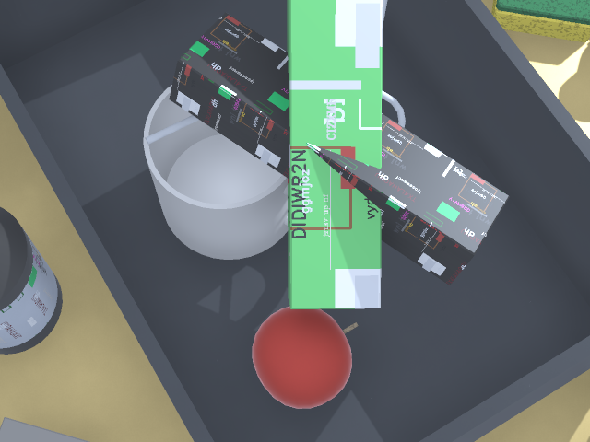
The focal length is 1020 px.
Depth estimate for the box at 409,176, please. Measure in cm. Digits only.
53.6
What distance separates the point at 40,32 from the camera? Measure in cm. Digits only.
68.0
How far from the camera would you say the point at 128,85 is? Measure in cm. Digits only.
68.9
How much deeper does the point at 416,75 sit in the image than the point at 321,187? Measure in cm. Digits only.
15.9
the depth at the point at 546,17? Measure in cm. Digits only.
68.6
